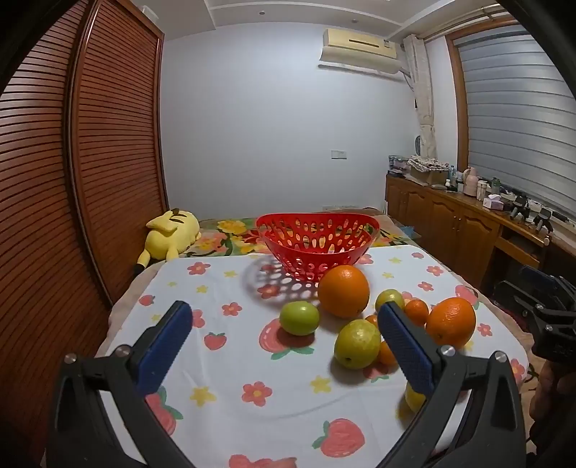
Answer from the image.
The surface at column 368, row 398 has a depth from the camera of 0.20 m.
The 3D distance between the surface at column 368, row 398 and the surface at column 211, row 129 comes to 2.30 m.
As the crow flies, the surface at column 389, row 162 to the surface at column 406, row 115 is 0.65 m.
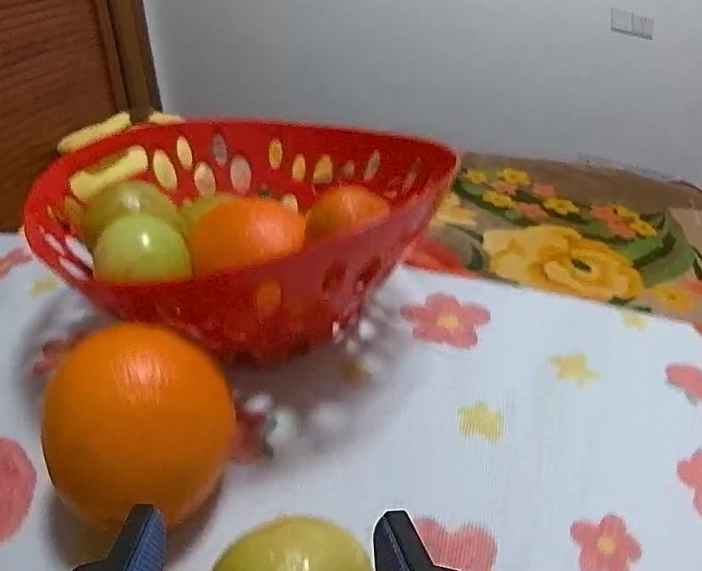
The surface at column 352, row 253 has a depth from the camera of 0.21 m.
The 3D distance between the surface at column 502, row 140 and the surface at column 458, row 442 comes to 1.99 m.
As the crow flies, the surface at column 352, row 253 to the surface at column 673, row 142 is 2.16 m.
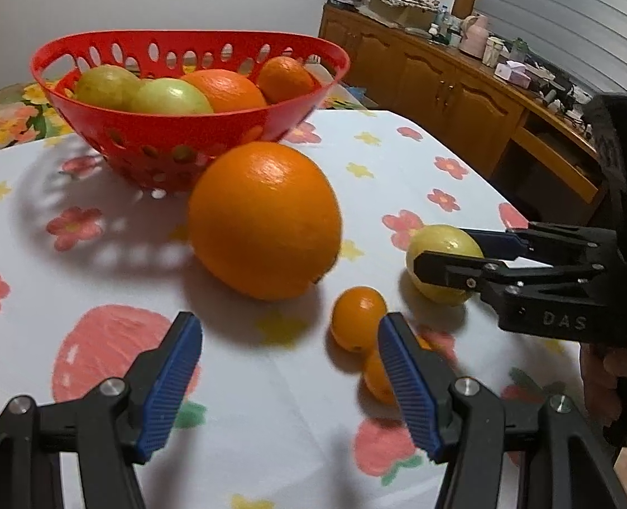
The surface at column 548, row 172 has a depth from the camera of 1.35 m.
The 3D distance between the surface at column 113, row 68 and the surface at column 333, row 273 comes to 0.21 m.
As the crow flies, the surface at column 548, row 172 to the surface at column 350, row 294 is 1.68 m.
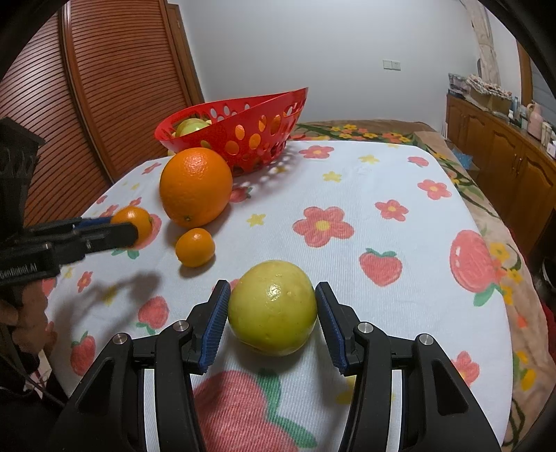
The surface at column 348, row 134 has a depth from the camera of 1.09 m.
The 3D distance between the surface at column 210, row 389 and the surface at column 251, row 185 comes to 0.23 m.
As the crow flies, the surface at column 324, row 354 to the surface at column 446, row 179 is 0.27 m.
